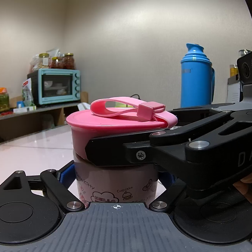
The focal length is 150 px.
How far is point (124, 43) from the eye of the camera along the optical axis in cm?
102.9

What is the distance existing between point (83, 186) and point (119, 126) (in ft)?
0.20

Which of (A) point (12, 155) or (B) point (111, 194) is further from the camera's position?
(A) point (12, 155)

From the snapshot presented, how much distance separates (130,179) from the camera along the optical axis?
98 mm

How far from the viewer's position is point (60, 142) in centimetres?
44.3

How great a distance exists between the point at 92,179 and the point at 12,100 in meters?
1.28

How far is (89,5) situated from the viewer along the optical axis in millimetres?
1068

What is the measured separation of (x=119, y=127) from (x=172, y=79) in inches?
38.05

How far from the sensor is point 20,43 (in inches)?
34.91

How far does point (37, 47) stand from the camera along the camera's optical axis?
105.6 cm

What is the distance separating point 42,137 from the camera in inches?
18.57

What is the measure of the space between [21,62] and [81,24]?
0.70m

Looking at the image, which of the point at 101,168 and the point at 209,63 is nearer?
the point at 101,168

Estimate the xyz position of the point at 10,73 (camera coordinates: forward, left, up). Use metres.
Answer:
(0.887, 0.966, 0.452)

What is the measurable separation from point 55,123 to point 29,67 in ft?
1.96

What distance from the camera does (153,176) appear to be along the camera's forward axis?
10.9cm

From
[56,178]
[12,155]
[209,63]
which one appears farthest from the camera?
[209,63]

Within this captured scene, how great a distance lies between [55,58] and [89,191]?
126.9 cm

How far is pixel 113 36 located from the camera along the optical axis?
41.51 inches

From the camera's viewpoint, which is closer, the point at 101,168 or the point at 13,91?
the point at 101,168

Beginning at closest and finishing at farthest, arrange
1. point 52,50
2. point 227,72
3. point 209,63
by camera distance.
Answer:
point 209,63 → point 227,72 → point 52,50

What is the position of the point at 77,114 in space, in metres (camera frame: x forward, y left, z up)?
(0.118, 0.041, 0.009)

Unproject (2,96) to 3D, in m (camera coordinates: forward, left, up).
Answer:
(0.767, 0.904, 0.227)
